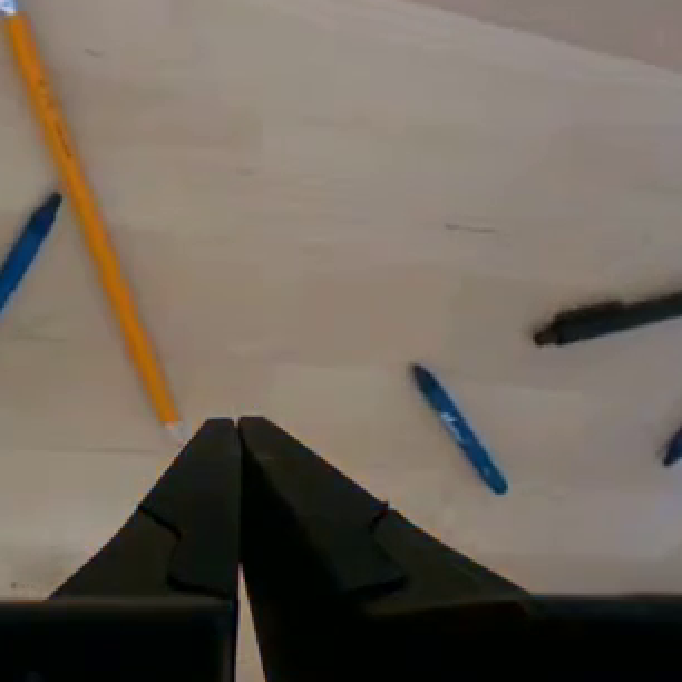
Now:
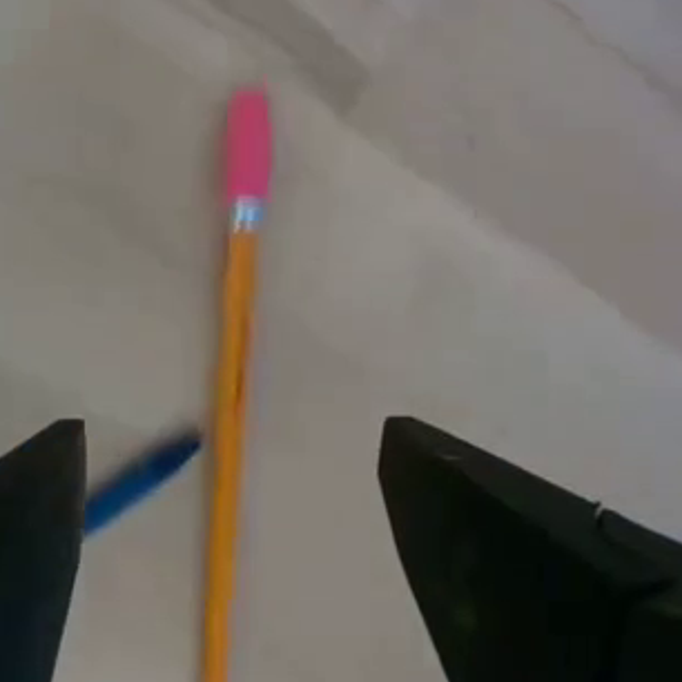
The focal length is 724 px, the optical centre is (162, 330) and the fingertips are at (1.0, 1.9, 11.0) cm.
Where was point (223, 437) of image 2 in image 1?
[74, 185]
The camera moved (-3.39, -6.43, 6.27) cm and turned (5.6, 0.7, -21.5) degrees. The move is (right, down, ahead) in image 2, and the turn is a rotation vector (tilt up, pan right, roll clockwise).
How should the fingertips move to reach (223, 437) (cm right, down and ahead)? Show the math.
Match in image 1: (74, 185)
Lens distortion: small
With the camera's turn undone = (74, 185) rotated by (-5.6, -0.7, 21.5) degrees = (112, 232)
Disparity in y = 232 - 437 = -205 px
Pixels from centre = 232 - 330 = -98 px
Depth = (focal length * move down - pixels from centre * move ahead) / disparity = (724 * (-6.43) - (-98) * 6.27) / (-205) = (-4655.32 - (-614.46)) / (-205) = -4040.86 / (-205) = 19.7 cm
Right of the camera = (x - centre x) * depth / focal length = (223 - 162) * 19.7 / 724 = 1.7 cm
Down from the camera = (y - centre y) * depth / focal length = (437 - 330) * 19.7 / 724 = 2.9 cm
Offset = (right, down, depth) - fingertips = (1.7, 2.9, 19.7) - (1.0, 1.9, 11.0) = (0.7, 1.0, 8.7) cm
Would closing now pinch that exact spot? no
